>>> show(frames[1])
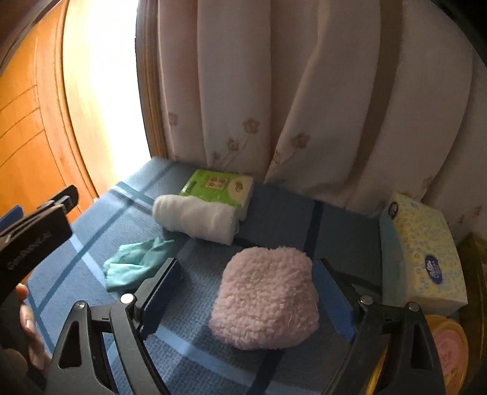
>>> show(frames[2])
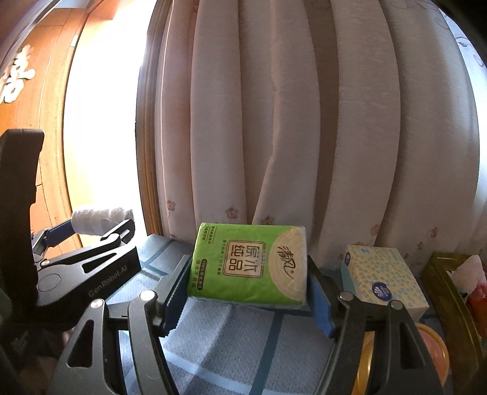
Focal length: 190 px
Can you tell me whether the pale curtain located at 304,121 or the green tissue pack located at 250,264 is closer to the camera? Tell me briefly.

Should be the green tissue pack.

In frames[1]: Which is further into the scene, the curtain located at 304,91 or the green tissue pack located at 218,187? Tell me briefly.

It's the green tissue pack.

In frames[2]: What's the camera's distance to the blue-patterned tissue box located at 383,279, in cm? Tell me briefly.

15.4 cm.

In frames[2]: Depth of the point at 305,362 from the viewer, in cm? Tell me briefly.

12.4 cm from the camera.

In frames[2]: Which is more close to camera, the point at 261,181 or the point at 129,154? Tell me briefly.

The point at 261,181 is closest.

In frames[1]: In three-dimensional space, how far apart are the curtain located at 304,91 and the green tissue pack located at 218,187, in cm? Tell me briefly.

About 12.3 cm, straight-line.

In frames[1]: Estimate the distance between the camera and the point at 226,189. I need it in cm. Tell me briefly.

Roughly 18.5 cm.

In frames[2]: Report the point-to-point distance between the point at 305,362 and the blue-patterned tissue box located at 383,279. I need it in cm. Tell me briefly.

approx 12.1 cm

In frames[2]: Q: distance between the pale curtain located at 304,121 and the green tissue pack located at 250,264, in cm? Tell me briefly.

Close to 16.8 cm.

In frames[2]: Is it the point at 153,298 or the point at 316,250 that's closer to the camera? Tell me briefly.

The point at 153,298 sits closer.

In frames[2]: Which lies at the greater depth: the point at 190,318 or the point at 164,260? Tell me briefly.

I think the point at 164,260.

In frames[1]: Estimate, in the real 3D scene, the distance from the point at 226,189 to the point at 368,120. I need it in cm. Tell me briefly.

They're about 16.1 cm apart.

